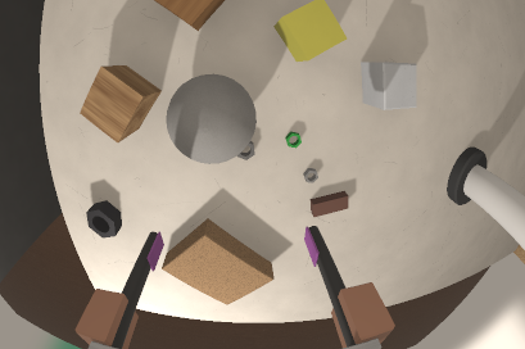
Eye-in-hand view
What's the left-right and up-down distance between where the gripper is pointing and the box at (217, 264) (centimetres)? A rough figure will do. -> Left by 2 cm, down by 9 cm
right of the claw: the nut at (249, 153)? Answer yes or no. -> Yes
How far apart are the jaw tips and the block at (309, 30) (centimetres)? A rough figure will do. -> Around 16 cm
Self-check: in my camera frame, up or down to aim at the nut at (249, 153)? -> Up
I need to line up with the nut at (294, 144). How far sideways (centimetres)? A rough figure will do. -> Right by 6 cm
